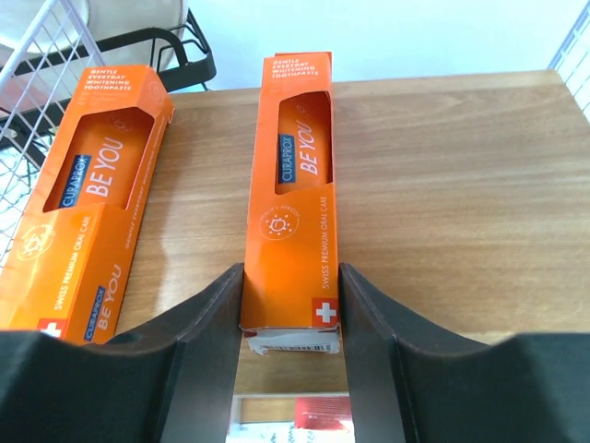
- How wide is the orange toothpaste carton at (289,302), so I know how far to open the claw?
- 3.5 cm
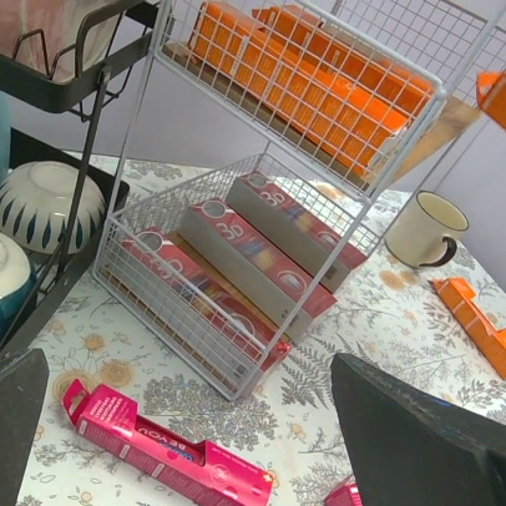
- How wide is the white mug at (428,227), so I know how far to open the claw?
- 10.2 cm
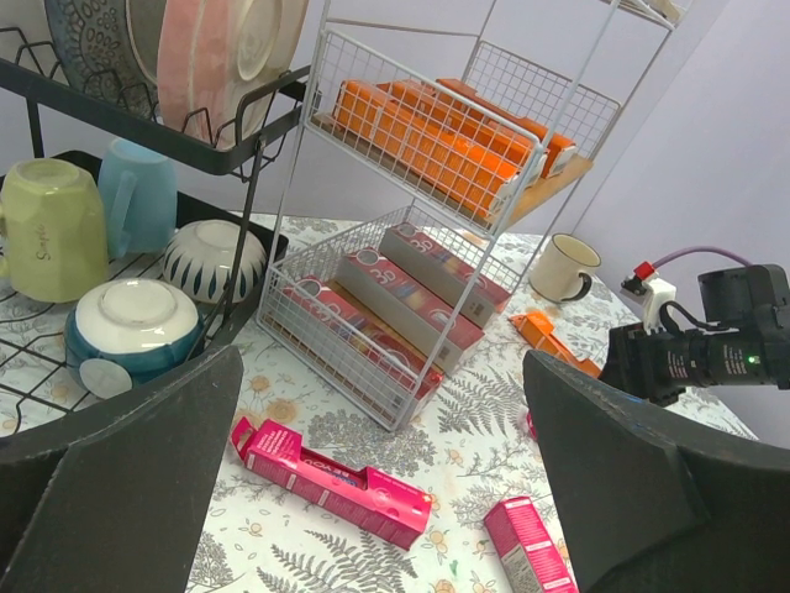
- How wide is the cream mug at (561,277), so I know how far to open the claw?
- 9.4 cm
